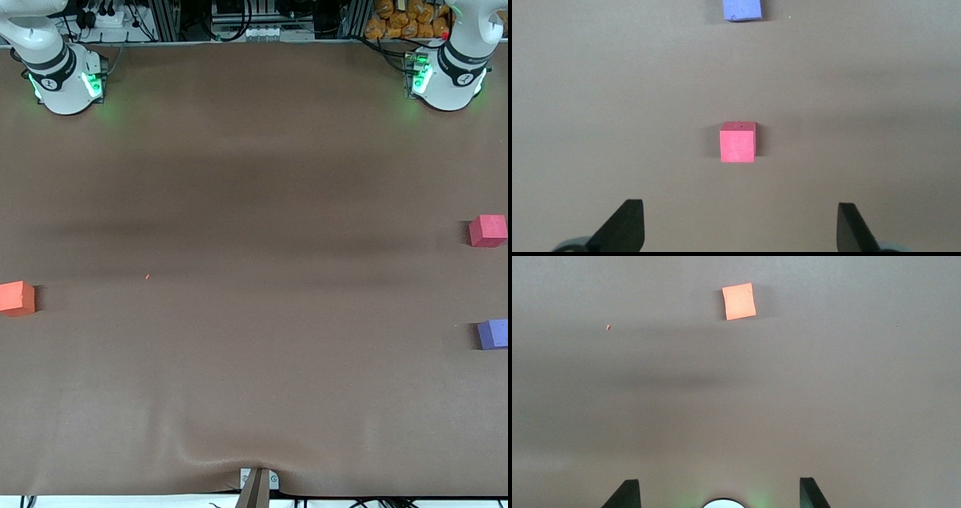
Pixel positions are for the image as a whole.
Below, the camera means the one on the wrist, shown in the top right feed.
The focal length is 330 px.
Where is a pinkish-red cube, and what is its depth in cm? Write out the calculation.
Location: (739, 144)
Endpoints: (738, 121), (738, 162)
Size in pixels = 162 − 121 = 41 px
Real size ≈ 7.6 cm
Depth = focal length × real size ÷ size in pixels = 330 × 7.6 ÷ 41 = 61.2 cm
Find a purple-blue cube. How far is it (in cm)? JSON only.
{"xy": [741, 0], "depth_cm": 53.8}
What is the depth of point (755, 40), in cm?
60.8
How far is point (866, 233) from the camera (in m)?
0.122
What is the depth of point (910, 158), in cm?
64.0
